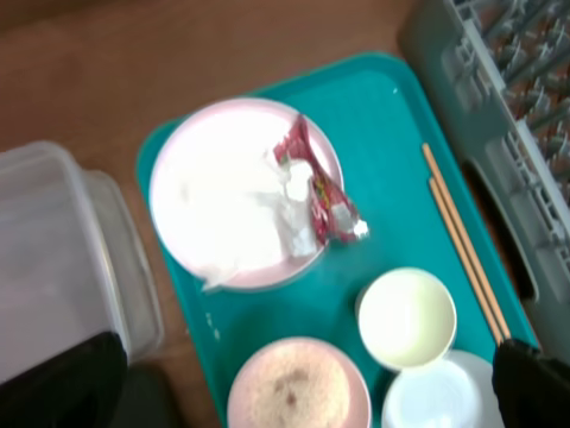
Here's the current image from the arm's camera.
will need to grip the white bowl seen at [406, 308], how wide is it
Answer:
around 3.0 inches
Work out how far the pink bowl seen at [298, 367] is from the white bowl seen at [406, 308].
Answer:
around 5.0 inches
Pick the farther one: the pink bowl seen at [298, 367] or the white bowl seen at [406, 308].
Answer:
the pink bowl
